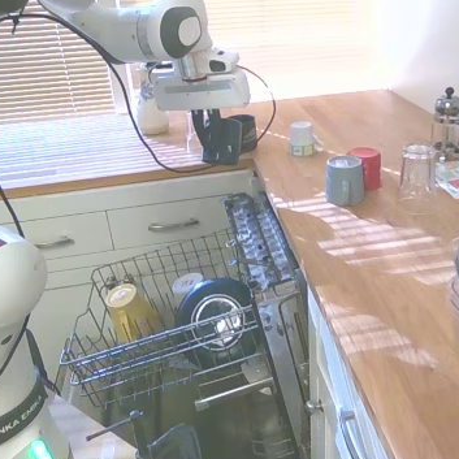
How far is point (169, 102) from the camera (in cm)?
103.8
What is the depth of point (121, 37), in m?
0.865
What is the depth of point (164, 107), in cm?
104.8
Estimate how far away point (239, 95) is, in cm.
99.2
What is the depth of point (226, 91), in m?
0.995
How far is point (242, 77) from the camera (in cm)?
98.4
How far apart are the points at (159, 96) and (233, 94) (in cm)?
16.1
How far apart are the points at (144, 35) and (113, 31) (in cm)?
6.5
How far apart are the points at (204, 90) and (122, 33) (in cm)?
20.0
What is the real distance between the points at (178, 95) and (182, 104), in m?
0.020
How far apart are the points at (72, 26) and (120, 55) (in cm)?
10.0
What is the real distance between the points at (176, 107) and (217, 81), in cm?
11.5
